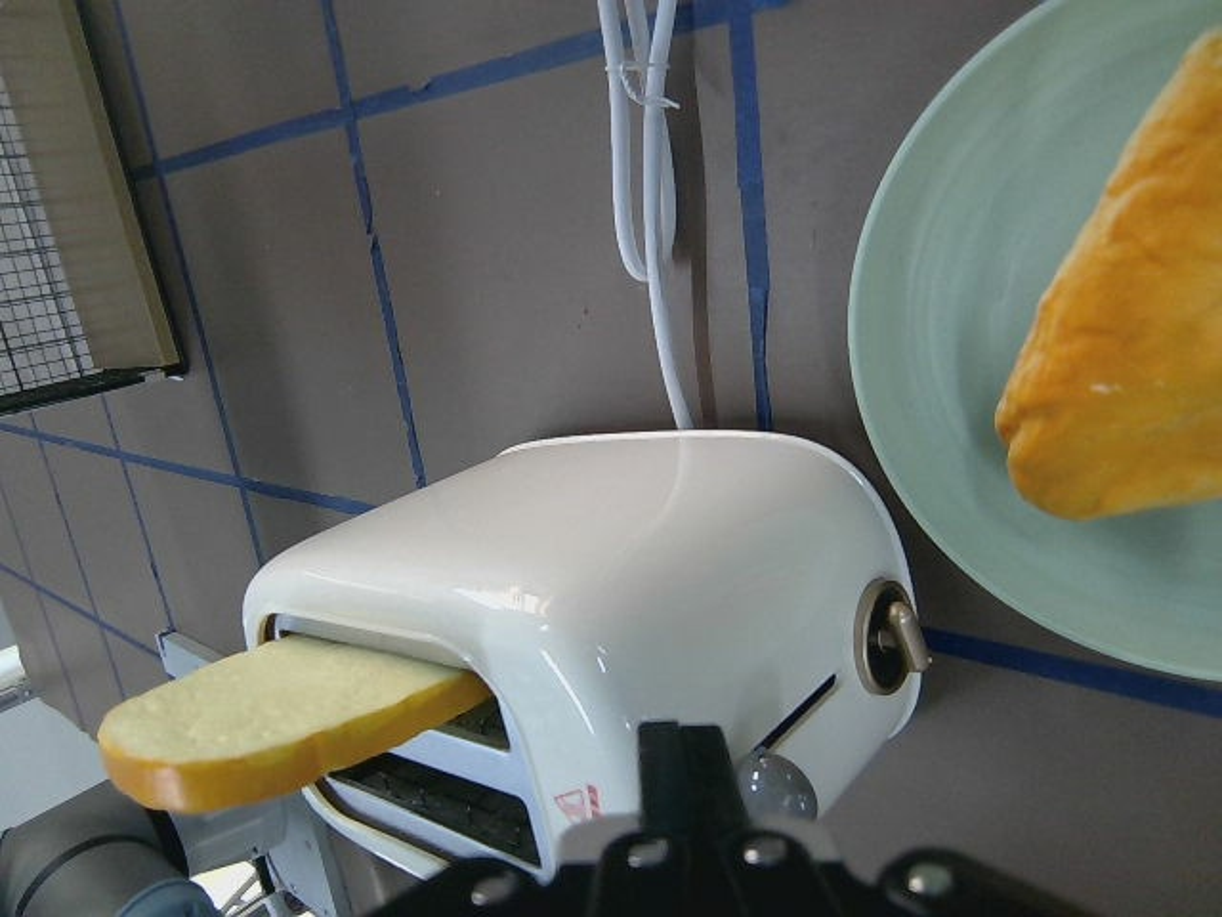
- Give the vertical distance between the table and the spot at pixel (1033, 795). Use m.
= 0.000
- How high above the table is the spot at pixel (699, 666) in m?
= 0.131
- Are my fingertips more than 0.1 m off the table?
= yes
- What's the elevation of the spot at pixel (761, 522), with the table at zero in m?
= 0.073
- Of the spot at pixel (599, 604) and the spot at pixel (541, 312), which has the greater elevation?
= spot at pixel (599, 604)
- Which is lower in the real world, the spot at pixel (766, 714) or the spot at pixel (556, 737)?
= spot at pixel (766, 714)
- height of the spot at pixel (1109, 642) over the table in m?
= 0.024
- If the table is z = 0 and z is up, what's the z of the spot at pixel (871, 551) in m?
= 0.034
